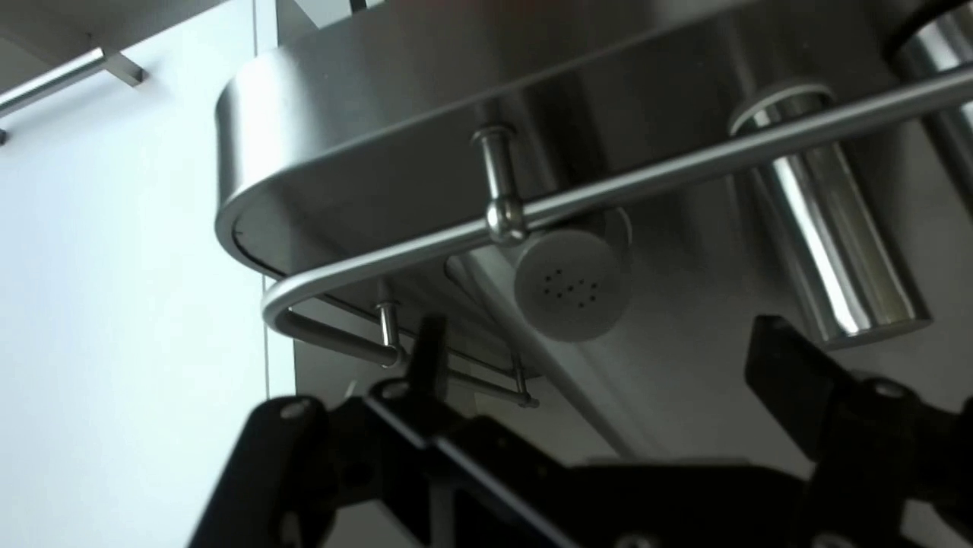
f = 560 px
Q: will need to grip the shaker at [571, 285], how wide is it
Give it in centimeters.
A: 3.5 cm
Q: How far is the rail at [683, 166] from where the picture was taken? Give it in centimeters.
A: 15.3 cm
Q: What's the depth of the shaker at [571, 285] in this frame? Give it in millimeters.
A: 170 mm
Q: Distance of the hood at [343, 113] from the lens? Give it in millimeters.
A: 174 mm
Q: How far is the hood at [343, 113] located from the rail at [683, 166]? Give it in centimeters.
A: 10.3 cm
